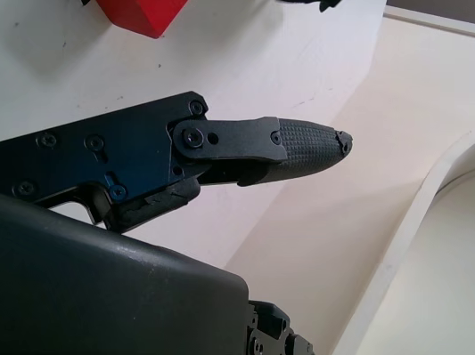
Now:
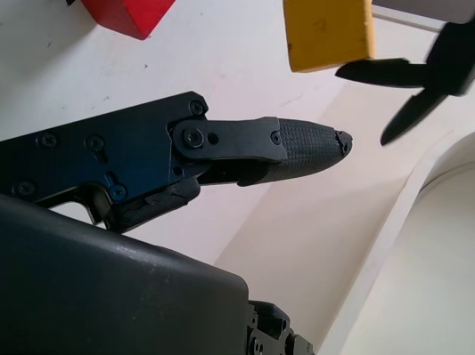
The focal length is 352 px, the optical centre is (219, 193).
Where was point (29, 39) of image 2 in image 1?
[45, 38]
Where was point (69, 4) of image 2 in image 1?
[84, 4]
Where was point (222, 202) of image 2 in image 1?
[234, 203]
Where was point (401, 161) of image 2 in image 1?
[417, 163]
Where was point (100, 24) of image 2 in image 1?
[114, 23]
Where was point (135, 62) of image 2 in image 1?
[148, 62]
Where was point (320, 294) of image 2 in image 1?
[333, 297]
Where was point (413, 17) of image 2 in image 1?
[430, 16]
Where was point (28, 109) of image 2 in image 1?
[44, 108]
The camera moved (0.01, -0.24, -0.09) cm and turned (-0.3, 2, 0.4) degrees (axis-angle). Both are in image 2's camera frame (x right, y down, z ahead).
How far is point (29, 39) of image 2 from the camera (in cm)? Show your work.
Same point in image 1: (45, 38)
Lens distortion: small
Corrected for the turn = (45, 38) rotated by (0.3, -2, -0.4) degrees = (28, 34)
Disparity in y = 34 - 39 = -5 px, too small to triangulate
Estimated depth ≈ 20.4 cm
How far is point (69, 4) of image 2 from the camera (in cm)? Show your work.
Same point in image 1: (84, 4)
Lens distortion: small
Corrected for the turn = (84, 4) rotated by (0.3, -2, -0.4) degrees = (68, 0)
Disparity in y = 0 - 4 = -4 px, too small to triangulate
Estimated depth ≈ 21.5 cm
